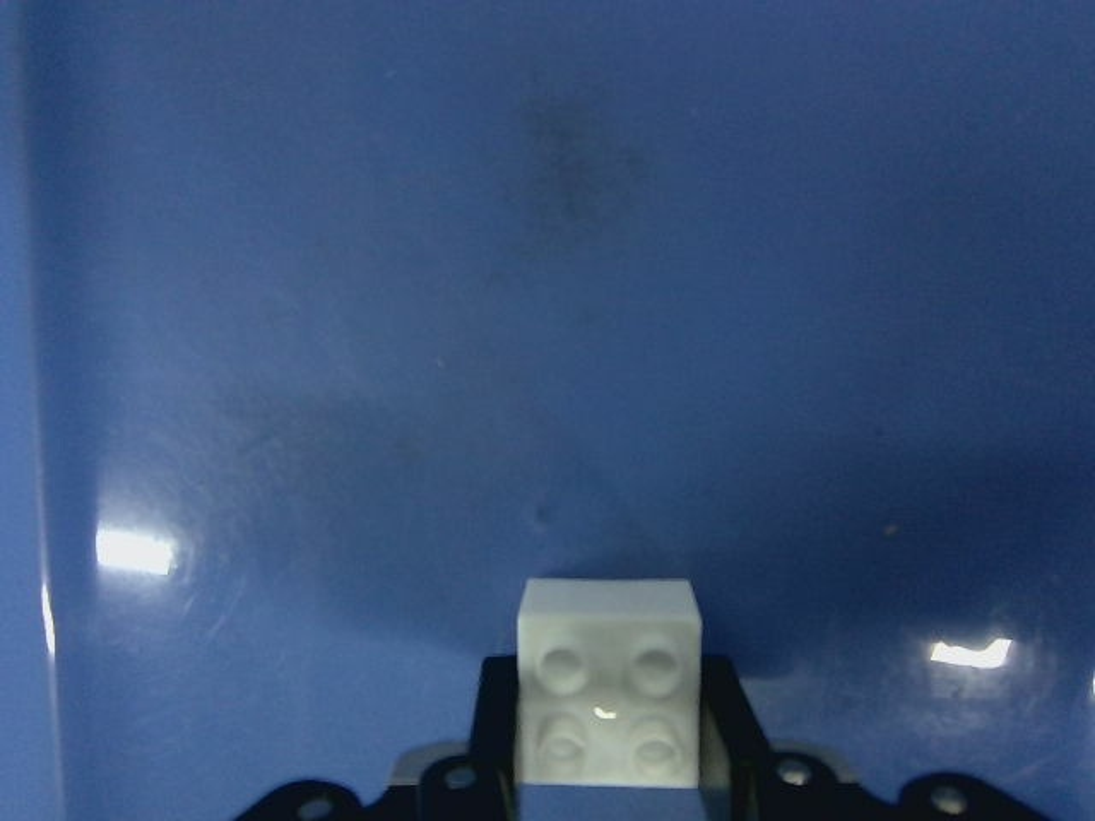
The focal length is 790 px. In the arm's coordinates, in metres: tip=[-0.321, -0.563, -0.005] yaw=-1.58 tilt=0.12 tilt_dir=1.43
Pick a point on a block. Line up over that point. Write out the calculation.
Block: pixel (606, 649)
Where the gripper would land: (613, 698)
Gap right in the image ≈ 0.000 m
Gap up in the image ≈ 0.018 m
Image right, in the arm's axes = (cos(yaw), sin(yaw)) = (cos(-1.58), sin(-1.58)) = (-0.009, -1.000)
Image up, in the arm's axes = (-sin(yaw), cos(yaw)) = (1.000, -0.009)
Move = gap right · image right + gap up · image up = 0.000 · (-0.009, -1.000) + 0.018 · (1.000, -0.009) = (0.018, 0.000) m
Goal = tip + move = (-0.321, -0.563) + (0.018, 0.000) = (-0.303, -0.563) m
Length of the move = √(0.018² + 0.000²) = 0.018 m
Already lined up (within 0.02 m)? 0.018 < 0.02, so yes
